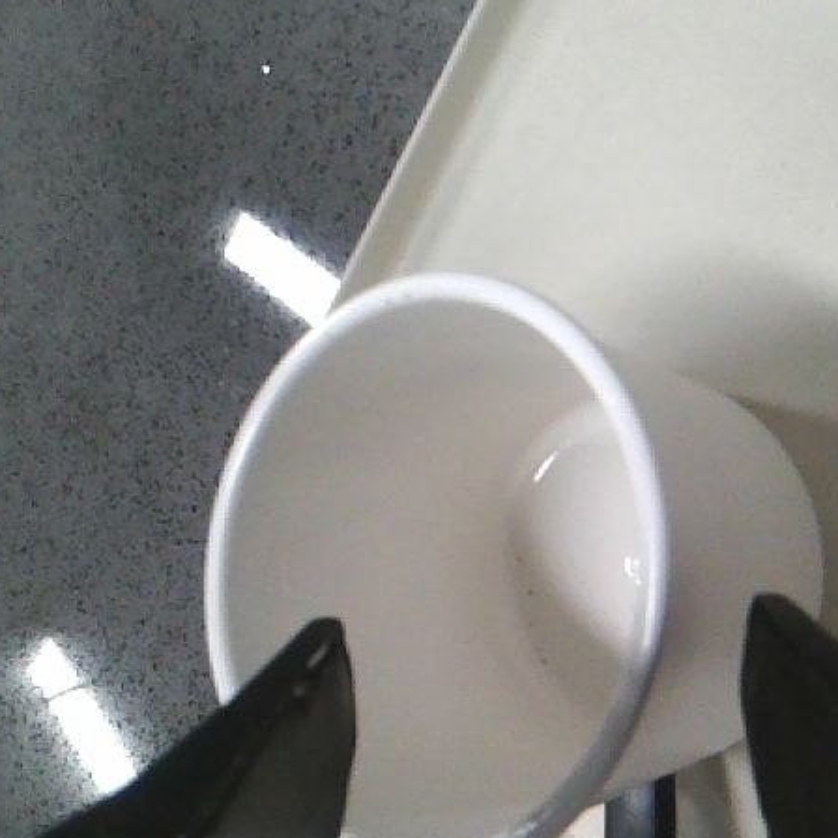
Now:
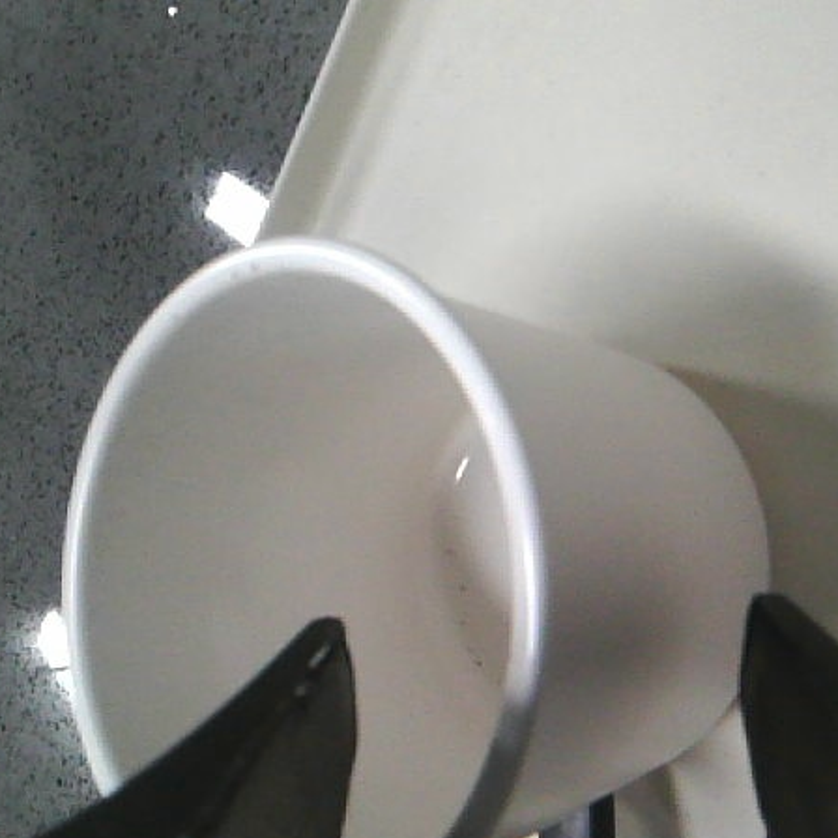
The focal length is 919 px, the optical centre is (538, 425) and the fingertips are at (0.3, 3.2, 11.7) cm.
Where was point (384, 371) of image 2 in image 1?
[487, 390]
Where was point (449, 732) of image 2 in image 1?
[522, 720]
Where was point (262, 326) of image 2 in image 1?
[401, 345]
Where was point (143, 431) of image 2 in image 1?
[288, 433]
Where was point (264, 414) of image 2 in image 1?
[385, 424]
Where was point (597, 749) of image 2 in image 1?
[671, 732]
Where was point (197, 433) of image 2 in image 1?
[329, 438]
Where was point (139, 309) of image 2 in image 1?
[220, 336]
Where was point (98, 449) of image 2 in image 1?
[247, 449]
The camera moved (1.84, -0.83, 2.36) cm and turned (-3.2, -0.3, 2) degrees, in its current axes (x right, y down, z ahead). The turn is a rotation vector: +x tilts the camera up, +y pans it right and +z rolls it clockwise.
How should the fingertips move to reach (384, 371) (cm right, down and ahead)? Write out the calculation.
Same point in image 1: (487, 390)
Lens distortion: small
With the camera's turn undone = (487, 390) rotated by (3.2, 0.3, -2) degrees = (490, 340)
Disparity in x = 490 - 384 = 106 px
Pixels from centre = 490 - 538 = -48 px
Depth = (focal length × move right - pixels from centre × move ahead) / disparity = (919 × 1.84 - (-48) × 2.36) / 106 = (1690.96 - (-113.28)) / 106 = 1804.24 / 106 = 17.0 cm
Right of the camera = (x - centre x) × depth / focal length = (384 - 538) × 17.0 / 919 = -2.8 cm
Down from the camera = (y - centre y) × depth / focal length = (371 - 425) × 17.0 / 919 = -1.0 cm
From the fingertips = (right, down, depth) - fingertips = (-2.8, -1.0, 17.0) - (0.3, 3.2, 11.7) = (-3.1, -4.2, 5.3) cm
If I closed now, would that point be between the fingertips? no
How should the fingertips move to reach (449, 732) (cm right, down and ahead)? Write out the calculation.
Same point in image 1: (522, 720)
Lens distortion: small
With the camera's turn undone = (522, 720) rotated by (3.2, 0.3, -2) degrees = (536, 665)
Disparity in x = 536 - 449 = 87 px
Pixels from centre = 536 - 538 = -2 px
Depth = (focal length × move right - pixels from centre × move ahead) / disparity = (919 × 1.84 - (-2) × 2.36) / 87 = (1690.96 - (-4.72)) / 87 = 1695.68 / 87 = 19.5 cm
Right of the camera = (x - centre x) × depth / focal length = (449 - 538) × 19.5 / 919 = -1.9 cm
Down from the camera = (y - centre y) × depth / focal length = (732 - 425) × 19.5 / 919 = 6.5 cm
From the fingertips = (right, down, depth) - fingertips = (-1.9, 6.5, 19.5) - (0.3, 3.2, 11.7) = (-2.2, 3.3, 7.8) cm
If I closed now, would that point be between the fingertips? no
